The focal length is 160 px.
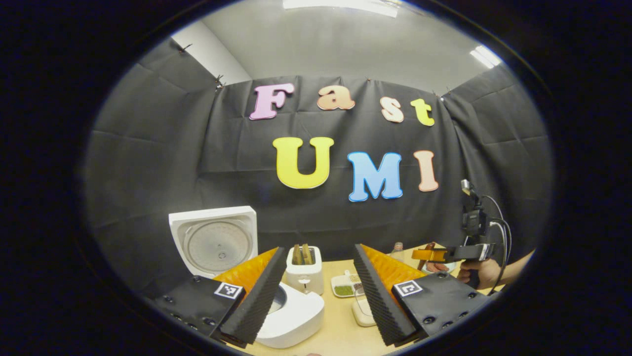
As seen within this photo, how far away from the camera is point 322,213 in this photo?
891mm

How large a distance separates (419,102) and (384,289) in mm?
1407

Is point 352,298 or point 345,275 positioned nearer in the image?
point 352,298

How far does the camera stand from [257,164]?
882mm

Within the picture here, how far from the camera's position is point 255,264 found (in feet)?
0.35

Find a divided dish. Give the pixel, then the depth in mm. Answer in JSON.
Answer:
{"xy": [346, 287], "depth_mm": 527}

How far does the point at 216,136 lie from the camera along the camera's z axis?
86.6cm

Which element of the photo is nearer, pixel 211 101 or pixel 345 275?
pixel 345 275

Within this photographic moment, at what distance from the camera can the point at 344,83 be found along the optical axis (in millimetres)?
943

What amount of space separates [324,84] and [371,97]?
0.35 m

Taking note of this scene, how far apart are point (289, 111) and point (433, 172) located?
109.9cm

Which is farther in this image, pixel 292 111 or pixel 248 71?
pixel 248 71

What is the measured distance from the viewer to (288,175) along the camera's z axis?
2.921 ft

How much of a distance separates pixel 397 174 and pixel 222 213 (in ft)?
3.10

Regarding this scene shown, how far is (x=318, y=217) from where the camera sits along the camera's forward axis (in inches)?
35.04

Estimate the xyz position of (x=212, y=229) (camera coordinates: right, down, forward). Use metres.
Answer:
(-0.278, 0.147, 0.335)

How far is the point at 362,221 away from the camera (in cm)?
89.5

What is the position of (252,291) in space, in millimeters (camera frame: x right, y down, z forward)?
(-40, 78, 68)
